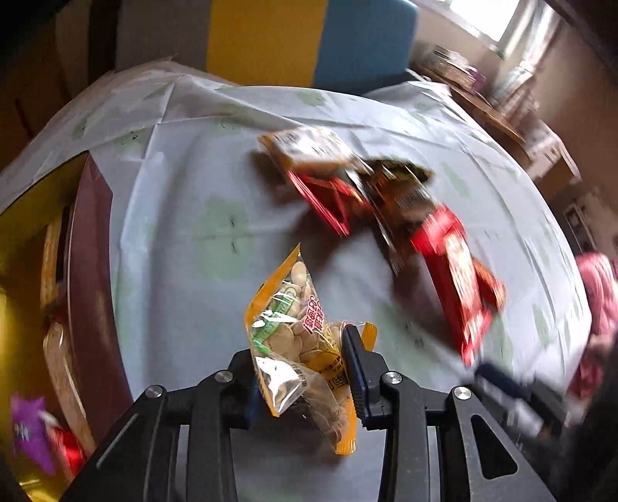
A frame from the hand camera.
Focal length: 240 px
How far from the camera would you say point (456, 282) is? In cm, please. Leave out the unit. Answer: 14.4
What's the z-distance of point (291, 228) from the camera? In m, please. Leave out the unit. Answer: 0.172
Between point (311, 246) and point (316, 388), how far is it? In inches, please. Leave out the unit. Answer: 4.0
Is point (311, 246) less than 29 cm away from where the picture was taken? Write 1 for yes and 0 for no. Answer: 1
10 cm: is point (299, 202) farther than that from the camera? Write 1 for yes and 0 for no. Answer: 1
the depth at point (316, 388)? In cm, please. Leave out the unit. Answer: 8.9
